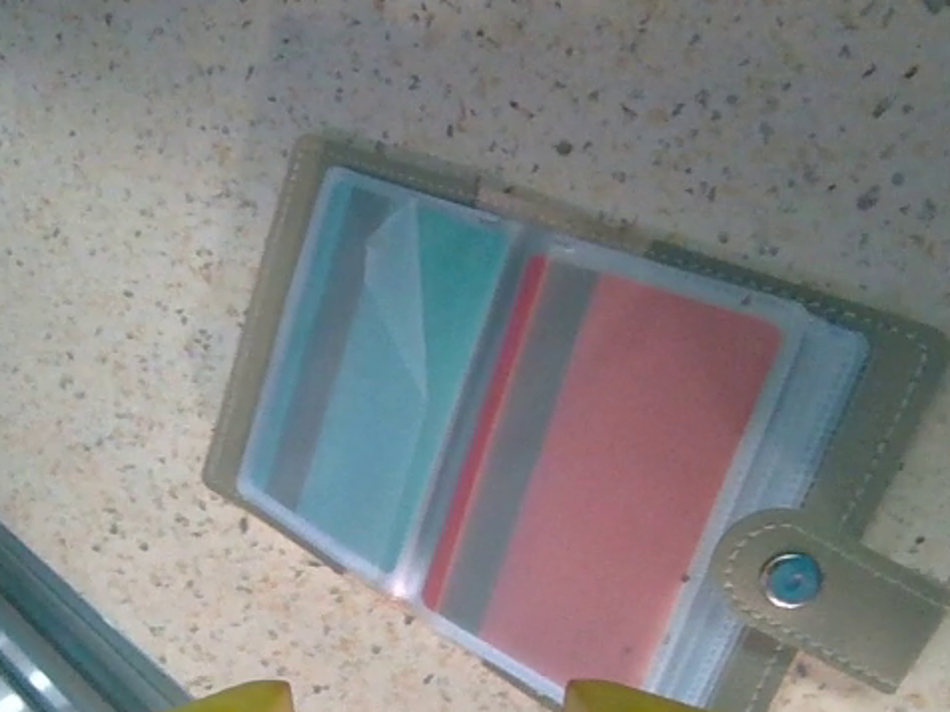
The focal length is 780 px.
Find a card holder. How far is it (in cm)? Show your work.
Position in the image: (513, 407)
Opposite edges: (518, 681), (667, 245)
Span in pixels = sqrt((667 - 518)**2 + (681 - 245)**2) = 461 px
True span ~ 10.1 cm
Distance from the camera = focal length * true span / span in pixels = 780 * 10.1 / 461 = 17.1 cm
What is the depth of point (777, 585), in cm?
13.9
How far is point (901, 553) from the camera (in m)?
0.14
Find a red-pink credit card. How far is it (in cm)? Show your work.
Position in the image: (627, 383)
Opposite edges: (536, 670), (661, 287)
Span in pixels = sqrt((661 - 536)**2 + (670 - 287)**2) = 403 px
True span ~ 8.7 cm
Distance from the camera = focal length * true span / span in pixels = 780 * 8.7 / 403 = 16.8 cm
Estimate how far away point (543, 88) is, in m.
0.18
